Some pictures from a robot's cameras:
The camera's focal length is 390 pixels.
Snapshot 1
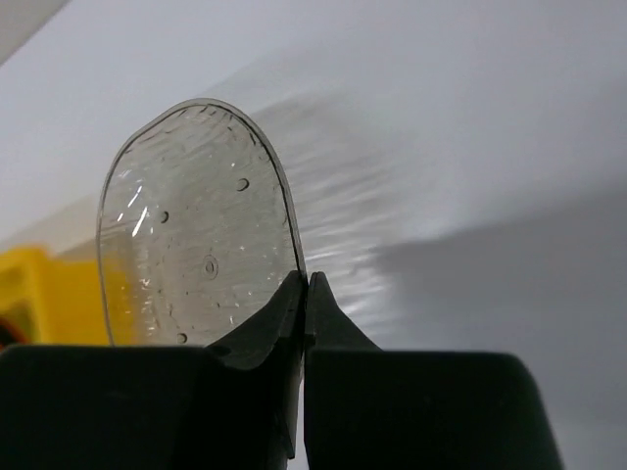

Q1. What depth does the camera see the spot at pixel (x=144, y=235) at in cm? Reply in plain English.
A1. I'd say 20.5 centimeters.

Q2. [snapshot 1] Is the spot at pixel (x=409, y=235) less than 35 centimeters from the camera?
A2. yes

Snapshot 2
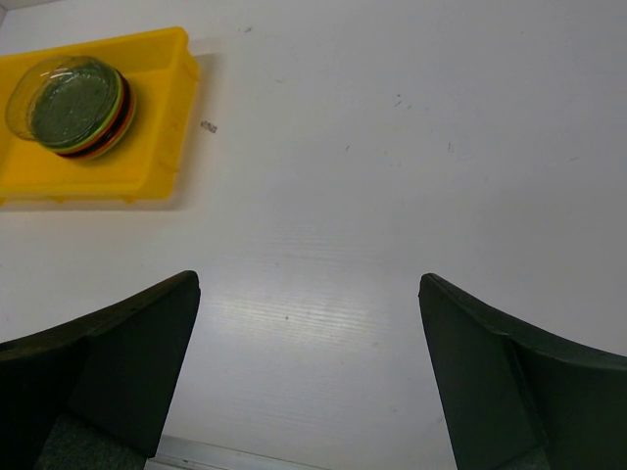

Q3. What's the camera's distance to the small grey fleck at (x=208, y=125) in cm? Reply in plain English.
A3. I'd estimate 53.0 centimeters.

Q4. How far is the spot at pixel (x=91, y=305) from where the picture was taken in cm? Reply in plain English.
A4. It's roughly 49.0 centimeters from the lens.

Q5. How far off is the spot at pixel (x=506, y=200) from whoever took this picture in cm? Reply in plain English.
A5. Close to 39.0 centimeters.

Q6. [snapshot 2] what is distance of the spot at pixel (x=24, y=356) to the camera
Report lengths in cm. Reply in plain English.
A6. I'd say 6.8 centimeters.

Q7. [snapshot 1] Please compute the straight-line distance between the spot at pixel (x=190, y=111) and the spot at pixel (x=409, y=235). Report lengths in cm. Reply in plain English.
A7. About 11.9 centimeters apart.

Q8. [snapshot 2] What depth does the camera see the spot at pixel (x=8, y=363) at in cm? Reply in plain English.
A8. Approximately 6.2 centimeters.

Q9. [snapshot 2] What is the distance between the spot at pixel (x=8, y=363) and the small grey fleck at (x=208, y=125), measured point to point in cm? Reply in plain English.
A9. Around 50.9 centimeters, point to point.

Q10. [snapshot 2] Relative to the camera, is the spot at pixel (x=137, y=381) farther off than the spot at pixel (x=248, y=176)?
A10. no

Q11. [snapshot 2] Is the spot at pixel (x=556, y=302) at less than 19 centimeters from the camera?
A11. no

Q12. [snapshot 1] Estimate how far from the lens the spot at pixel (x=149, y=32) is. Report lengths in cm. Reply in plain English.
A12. Close to 24.3 centimeters.

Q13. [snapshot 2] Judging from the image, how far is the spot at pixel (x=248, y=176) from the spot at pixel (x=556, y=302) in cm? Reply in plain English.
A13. Looks like 36.3 centimeters.

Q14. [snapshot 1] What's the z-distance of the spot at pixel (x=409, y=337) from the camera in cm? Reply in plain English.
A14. 17.2 centimeters from the camera.

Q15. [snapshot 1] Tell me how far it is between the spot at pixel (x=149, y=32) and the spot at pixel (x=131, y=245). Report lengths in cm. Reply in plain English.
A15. I'd say 13.9 centimeters.

